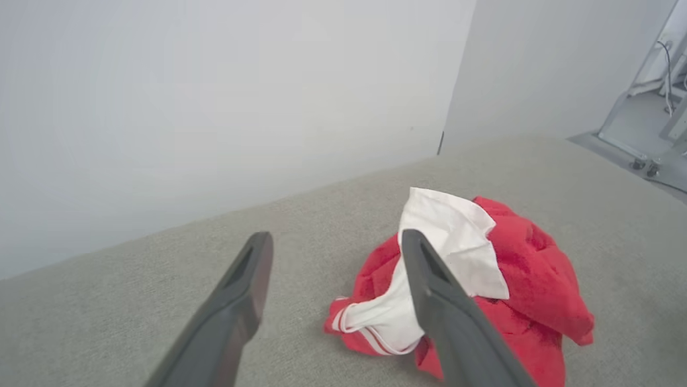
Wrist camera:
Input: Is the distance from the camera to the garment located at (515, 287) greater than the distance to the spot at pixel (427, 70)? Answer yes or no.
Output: No.
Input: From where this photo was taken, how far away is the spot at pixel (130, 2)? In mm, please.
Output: Approx. 354 millimetres.
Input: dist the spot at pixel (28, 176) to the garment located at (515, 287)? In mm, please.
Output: Approx. 566 millimetres.
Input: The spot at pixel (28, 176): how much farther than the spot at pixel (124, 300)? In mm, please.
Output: Approx. 88 millimetres.
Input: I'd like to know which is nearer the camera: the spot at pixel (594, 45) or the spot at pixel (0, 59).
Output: The spot at pixel (0, 59).
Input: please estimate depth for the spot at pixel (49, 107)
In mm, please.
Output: Approx. 375 millimetres.
